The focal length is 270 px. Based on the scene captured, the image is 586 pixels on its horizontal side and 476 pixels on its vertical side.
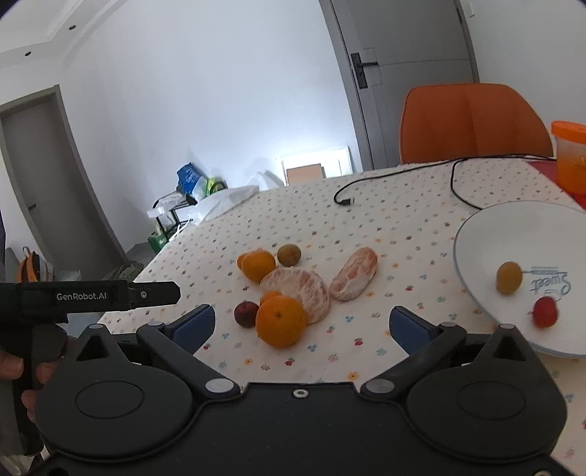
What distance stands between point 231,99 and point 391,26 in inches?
45.79

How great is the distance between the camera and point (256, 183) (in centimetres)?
172.5

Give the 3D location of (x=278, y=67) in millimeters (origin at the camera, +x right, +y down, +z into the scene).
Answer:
(-146, -1122, 1491)

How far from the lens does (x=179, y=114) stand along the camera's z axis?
176.0 cm

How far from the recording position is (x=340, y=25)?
4.130ft

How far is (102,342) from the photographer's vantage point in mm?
65

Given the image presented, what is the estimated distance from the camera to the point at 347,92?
4.882 ft

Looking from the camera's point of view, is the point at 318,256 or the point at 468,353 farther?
the point at 318,256

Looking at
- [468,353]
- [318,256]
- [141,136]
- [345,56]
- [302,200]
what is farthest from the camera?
[141,136]

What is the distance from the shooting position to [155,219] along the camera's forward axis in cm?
201.7

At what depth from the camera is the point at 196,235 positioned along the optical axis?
49.3cm

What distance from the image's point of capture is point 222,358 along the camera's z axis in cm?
22.5

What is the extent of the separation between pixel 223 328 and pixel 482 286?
0.244m

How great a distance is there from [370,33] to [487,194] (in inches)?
59.28

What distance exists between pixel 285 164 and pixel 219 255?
1.518 metres

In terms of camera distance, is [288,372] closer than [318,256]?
Yes

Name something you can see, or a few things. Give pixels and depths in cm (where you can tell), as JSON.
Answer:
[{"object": "white plate", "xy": [520, 227], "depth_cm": 22.5}, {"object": "orange-lidded tub", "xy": [571, 161]}, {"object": "dark red fruit", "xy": [246, 313], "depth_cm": 24.8}, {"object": "small green-brown fruit", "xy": [289, 255], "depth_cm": 31.7}, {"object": "small yellow-green fruit", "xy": [508, 277], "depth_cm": 17.9}]

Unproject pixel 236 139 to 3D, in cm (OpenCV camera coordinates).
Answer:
(-45.7, -73.1, 180.8)
